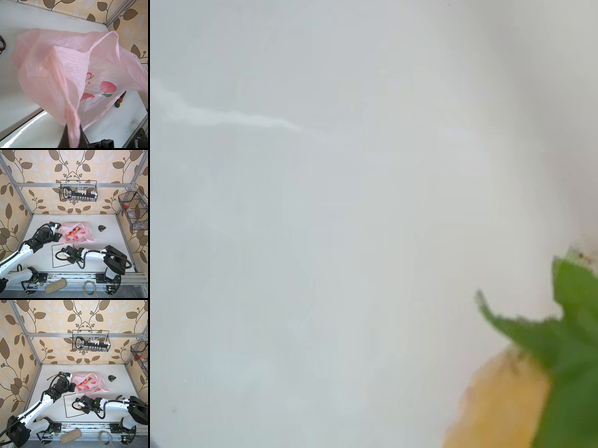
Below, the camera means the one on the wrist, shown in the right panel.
(1) Along the viewing direction, how far away is the white black-edged mat at pixel (299,127)?
Solution: 12.1 cm
(2) Compute the depth of the surface at (557,2) in camera coordinates.
Solution: 10.6 cm
(3) How far away does the surface at (397,36) sit from the point where this was shot?
Solution: 11.5 cm
(4) What's the range from the camera to the surface at (299,256)?
Solution: 12.1 cm
